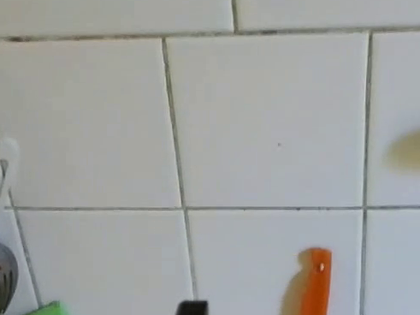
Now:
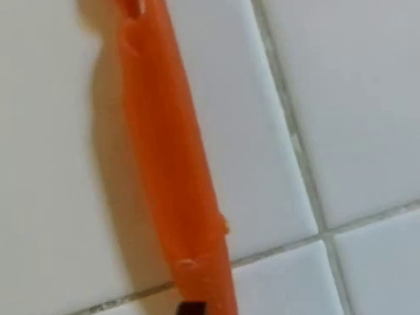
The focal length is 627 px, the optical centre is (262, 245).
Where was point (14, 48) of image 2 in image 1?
[269, 261]
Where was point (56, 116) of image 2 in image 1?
[275, 285]
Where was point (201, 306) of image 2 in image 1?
on the gripper
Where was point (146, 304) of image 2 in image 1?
out of view
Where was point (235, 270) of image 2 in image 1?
out of view
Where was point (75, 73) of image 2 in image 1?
[288, 274]
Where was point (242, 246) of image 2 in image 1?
out of view
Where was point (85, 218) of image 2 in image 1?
out of view
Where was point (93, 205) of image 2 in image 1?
out of view
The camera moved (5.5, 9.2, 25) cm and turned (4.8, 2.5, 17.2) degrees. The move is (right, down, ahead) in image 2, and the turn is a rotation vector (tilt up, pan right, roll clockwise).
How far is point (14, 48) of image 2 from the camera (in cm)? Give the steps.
In image 1: (269, 261)
Lens distortion: small
Corrected for the turn = (269, 261) rotated by (-4.8, -2.5, -17.2) degrees = (254, 314)
Shift in y = 314 − 48 = 266 px
Pixels from centre = 314 − 245 = 69 px
Depth = (focal length × move down − pixels from centre × move ahead) / shift = (627 × 9.2 − 69 × 25) / 266 = (5768.4 − 1725) / 266 = 4043.4 / 266 = 15.2 cm
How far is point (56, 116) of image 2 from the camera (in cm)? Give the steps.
In image 1: (275, 285)
Lens distortion: small
Corrected for the turn = (275, 285) rotated by (-4.8, -2.5, -17.2) degrees = (267, 336)
Shift in y = 336 − 116 = 220 px
Pixels from centre = 336 − 245 = 91 px
Depth = (focal length × move down − pixels from centre × move ahead) / shift = (627 × 9.2 − 91 × 25) / 220 = (5768.4 − 2275) / 220 = 3493.4 / 220 = 15.9 cm
